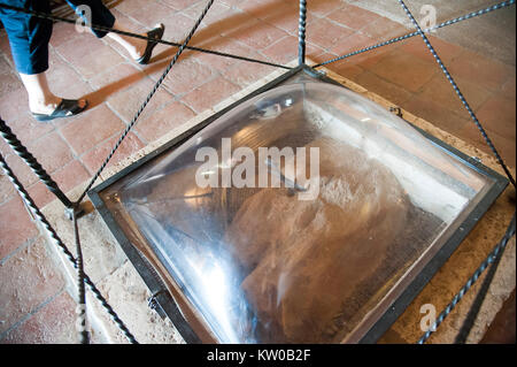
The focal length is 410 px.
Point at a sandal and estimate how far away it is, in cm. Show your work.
Pixel: (62, 111)
Edges: (32, 116), (87, 102)
Size in the image = √((87 − 32)² + (116 − 102)²) = 57 px
True size ≈ 25.5 cm
Depth = focal length × true size / size in the image = 410 × 25.5 / 57 = 183.4 cm
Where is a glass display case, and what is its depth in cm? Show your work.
Pixel: (296, 214)
Edges: (114, 231), (503, 186)
Size in the image = √((503 − 114)² + (231 − 186)²) = 392 px
True size ≈ 118.3 cm
Depth = focal length × true size / size in the image = 410 × 118.3 / 392 = 123.7 cm
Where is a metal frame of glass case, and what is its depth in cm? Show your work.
Pixel: (382, 321)
Edges: (116, 235), (488, 207)
Size in the image = √((488 − 116)² + (235 − 207)²) = 373 px
True size ≈ 102.9 cm
Depth = focal length × true size / size in the image = 410 × 102.9 / 373 = 113.1 cm
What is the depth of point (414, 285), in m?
1.092
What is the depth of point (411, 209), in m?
1.251
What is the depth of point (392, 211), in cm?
123.8
